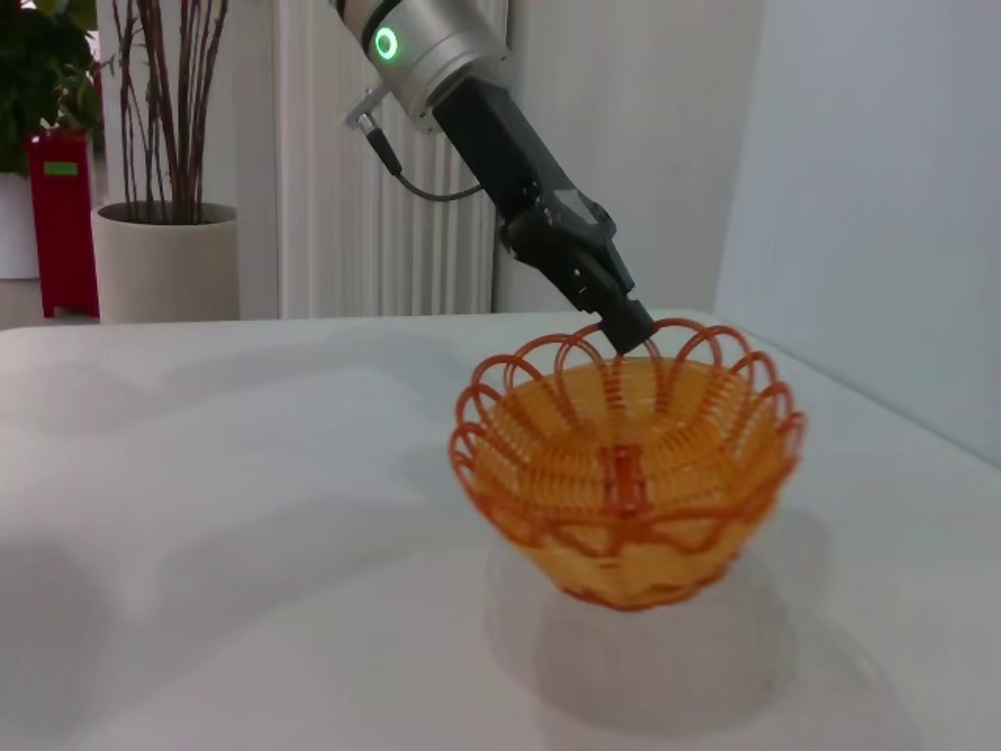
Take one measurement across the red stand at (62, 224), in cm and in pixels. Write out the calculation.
True span ≈ 50.0 cm
Edges: (57, 132), (68, 307)
Span in the image = √((68 - 57)² + (307 - 132)²) = 175 px
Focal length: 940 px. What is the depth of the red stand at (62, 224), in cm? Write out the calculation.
Depth = focal length × true span / span in the image = 940 × 50.0 / 175 = 268.6 cm
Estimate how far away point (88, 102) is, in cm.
286.6
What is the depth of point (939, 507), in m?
0.48
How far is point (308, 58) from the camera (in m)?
1.55
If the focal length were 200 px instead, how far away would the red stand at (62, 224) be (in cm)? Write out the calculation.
Depth = focal length × true span / span in the image = 200 × 50.0 / 175 = 57.1 cm
